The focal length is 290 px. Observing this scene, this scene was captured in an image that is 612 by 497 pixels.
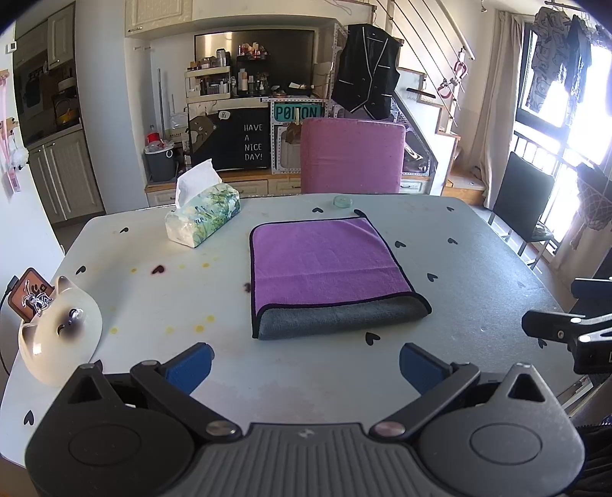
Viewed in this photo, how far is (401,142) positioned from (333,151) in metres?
0.53

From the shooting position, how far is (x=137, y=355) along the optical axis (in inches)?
14.93

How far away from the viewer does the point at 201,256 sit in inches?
22.04

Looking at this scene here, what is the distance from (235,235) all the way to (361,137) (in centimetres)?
150.9

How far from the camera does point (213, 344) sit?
1.345 ft

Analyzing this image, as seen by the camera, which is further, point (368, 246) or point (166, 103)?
point (166, 103)

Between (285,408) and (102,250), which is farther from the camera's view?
(102,250)

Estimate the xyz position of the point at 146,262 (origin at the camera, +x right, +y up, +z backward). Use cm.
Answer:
(-33.4, 3.4, -53.9)

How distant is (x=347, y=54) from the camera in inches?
57.06

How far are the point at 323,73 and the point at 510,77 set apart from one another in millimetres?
1932

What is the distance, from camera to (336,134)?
1694mm

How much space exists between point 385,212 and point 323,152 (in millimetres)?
1217

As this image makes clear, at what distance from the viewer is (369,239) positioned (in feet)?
2.04

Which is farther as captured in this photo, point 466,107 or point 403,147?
point 466,107

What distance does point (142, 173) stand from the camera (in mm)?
1849

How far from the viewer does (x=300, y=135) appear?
1843 mm

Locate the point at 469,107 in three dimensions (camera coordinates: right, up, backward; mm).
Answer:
(1724, 1789, -2220)
